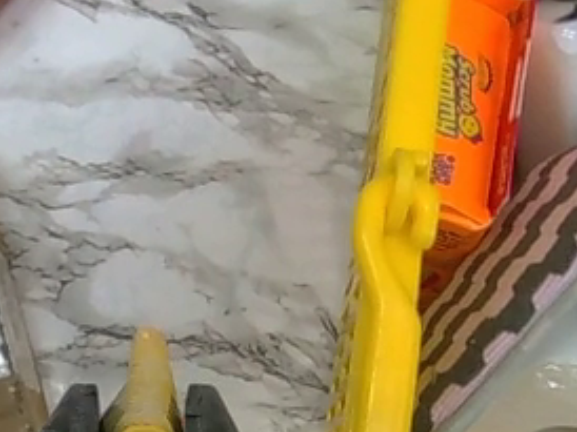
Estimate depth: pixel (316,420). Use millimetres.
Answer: Its depth is about 427 millimetres.
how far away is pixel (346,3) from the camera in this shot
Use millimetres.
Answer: Estimated at 518 millimetres.
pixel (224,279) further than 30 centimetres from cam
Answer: yes
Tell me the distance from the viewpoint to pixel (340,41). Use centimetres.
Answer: It's 50.8 centimetres away.
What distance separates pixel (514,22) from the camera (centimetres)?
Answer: That's 35.8 centimetres.
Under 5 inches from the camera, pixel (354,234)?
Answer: no
